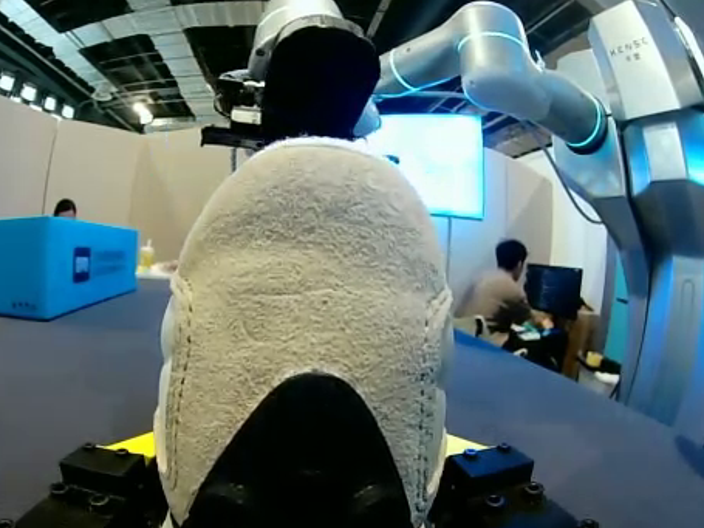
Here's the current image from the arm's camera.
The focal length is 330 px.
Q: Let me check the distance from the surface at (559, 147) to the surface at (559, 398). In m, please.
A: Roughly 0.533m
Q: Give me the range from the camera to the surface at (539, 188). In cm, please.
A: Roughly 267.5cm
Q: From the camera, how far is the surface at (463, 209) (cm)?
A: Roughly 178.8cm
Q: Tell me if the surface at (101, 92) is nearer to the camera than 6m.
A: Yes
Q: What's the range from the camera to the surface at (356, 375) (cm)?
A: Roughly 7.1cm
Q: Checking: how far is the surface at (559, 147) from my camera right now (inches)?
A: Roughly 21.8in
